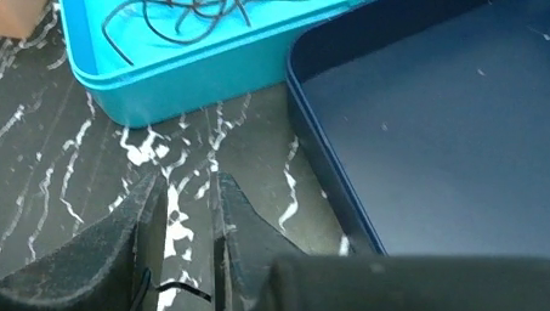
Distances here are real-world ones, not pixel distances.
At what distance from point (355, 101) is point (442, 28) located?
0.070 metres

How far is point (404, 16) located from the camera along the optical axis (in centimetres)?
29.6

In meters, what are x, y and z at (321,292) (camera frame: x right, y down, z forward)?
(0.003, 0.008, 0.033)

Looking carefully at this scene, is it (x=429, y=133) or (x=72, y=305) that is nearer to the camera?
(x=72, y=305)

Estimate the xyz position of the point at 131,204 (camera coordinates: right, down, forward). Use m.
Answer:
(-0.031, 0.011, 0.112)

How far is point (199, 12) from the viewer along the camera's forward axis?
331 mm

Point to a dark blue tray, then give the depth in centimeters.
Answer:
(522, 130), 29.6 centimeters

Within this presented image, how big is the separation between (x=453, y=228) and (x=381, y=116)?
2.77 inches

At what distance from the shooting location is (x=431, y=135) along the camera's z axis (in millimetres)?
299

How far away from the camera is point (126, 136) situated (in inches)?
12.32

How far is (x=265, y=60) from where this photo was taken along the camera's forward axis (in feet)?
0.951

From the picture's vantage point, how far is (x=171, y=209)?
295 mm

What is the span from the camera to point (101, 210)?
0.976ft

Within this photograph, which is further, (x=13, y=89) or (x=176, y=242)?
(x=13, y=89)

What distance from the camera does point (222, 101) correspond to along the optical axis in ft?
1.038

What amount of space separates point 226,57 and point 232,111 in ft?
0.150

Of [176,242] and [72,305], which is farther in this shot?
[176,242]

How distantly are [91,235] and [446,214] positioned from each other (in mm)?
224

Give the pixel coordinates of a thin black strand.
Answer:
[200, 293]
